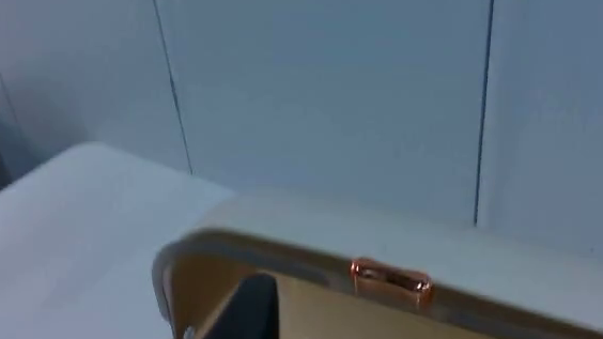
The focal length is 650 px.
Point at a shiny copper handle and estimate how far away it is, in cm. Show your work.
Location: (376, 279)
Edges: (351, 273), (431, 293)
Span in pixels = sqrt((431 - 351)^2 + (293 - 273)^2) = 82 px
Actual span ≈ 4.7 cm
Depth = focal length * actual span / span in pixels = 650 * 4.7 / 82 = 37.3 cm
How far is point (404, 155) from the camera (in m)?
0.655
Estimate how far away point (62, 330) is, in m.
0.678
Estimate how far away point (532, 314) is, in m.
0.327
